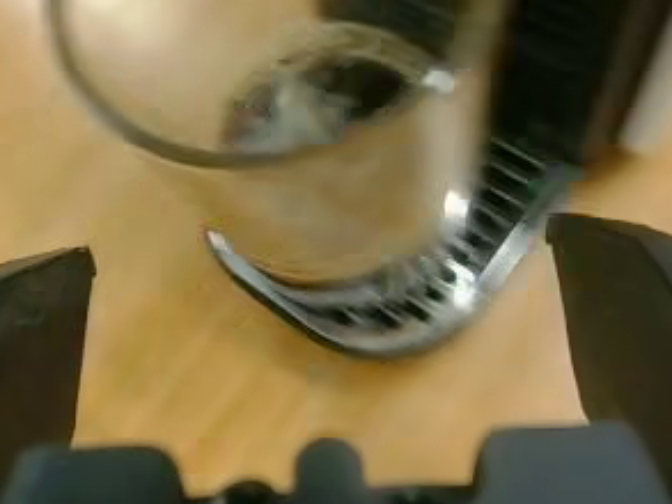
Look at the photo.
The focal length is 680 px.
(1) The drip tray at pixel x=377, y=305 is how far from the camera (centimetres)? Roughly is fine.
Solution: It's about 17 cm away.
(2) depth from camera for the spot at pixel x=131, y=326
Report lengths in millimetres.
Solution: The spot at pixel x=131, y=326 sits about 203 mm away.
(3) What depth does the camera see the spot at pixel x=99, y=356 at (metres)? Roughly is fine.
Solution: Maybe 0.20 m.
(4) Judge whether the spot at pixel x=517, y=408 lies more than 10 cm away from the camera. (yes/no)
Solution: Yes.
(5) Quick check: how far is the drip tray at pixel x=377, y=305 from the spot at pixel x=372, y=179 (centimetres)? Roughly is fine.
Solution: Estimated: 7 cm.
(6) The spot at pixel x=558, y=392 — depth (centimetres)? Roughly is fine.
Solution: 18 cm from the camera.
